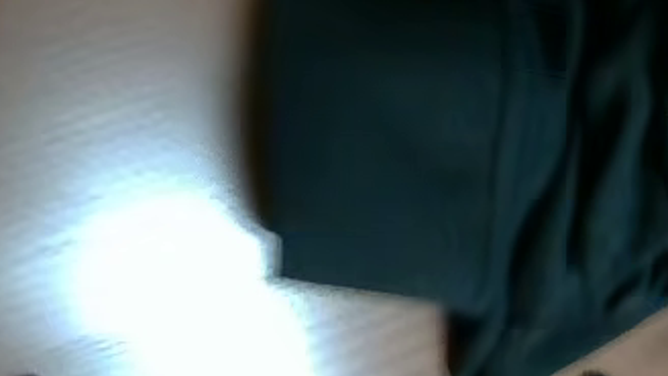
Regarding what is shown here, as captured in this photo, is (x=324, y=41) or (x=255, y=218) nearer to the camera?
(x=324, y=41)

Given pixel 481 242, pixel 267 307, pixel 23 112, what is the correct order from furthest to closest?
pixel 267 307
pixel 481 242
pixel 23 112

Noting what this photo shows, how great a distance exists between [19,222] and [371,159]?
91 millimetres

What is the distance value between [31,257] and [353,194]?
85 millimetres

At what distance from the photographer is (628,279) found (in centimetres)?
21.3

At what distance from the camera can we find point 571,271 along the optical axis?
0.206 metres

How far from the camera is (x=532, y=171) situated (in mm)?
186

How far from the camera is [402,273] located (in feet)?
0.595

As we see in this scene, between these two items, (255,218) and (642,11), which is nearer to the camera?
(642,11)

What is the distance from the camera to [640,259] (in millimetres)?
205

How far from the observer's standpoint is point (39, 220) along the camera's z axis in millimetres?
167

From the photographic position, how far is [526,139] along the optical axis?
0.576 feet

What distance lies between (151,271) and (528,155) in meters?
0.109

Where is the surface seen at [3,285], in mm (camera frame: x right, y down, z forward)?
(-87, 26, 170)

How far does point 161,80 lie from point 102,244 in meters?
0.048

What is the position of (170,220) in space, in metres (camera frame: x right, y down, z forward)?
(-0.045, 0.009, 0.181)

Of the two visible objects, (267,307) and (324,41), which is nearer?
(324,41)

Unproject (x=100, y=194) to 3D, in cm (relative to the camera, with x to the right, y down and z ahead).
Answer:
(-6.1, 0.2, 17.1)

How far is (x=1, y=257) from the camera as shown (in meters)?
0.167

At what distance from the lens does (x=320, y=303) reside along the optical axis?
21.4cm

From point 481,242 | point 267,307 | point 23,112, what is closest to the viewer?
point 23,112

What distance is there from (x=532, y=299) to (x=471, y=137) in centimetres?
6.8

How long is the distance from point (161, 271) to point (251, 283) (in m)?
0.028
